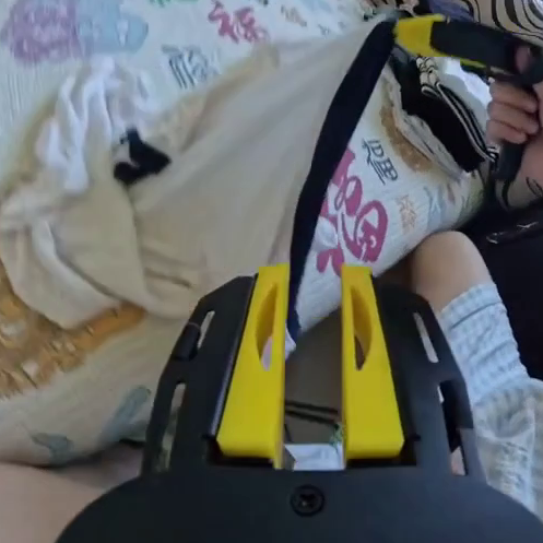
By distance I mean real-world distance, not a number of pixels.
Going straight from pixel x=366, y=4 to pixel x=357, y=175 covers 129.3 centimetres.
Taking depth into account, pixel x=327, y=275 and pixel x=114, y=331 are 35.6 centimetres apart.
Of the two, pixel x=114, y=331 and pixel x=366, y=4, the farther is pixel x=366, y=4.
Pixel x=522, y=428 and pixel x=357, y=175 differ in depth, and the closer of them is pixel x=522, y=428.
Pixel x=221, y=11 lies at roughly 54.4 centimetres from the camera.
The 3D distance between pixel x=370, y=451 and pixel x=221, y=11 comes to 80.8 centimetres.
